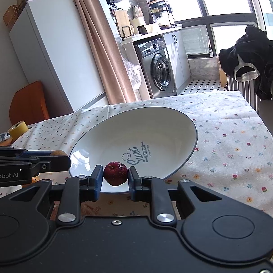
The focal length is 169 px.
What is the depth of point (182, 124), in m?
0.26
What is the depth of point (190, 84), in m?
2.36
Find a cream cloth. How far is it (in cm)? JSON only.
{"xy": [235, 151], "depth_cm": 19.8}
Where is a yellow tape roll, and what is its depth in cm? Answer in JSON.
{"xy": [18, 129], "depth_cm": 56.2}
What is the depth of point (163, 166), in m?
0.23
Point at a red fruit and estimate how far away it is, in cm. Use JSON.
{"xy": [115, 173], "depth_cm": 12.9}
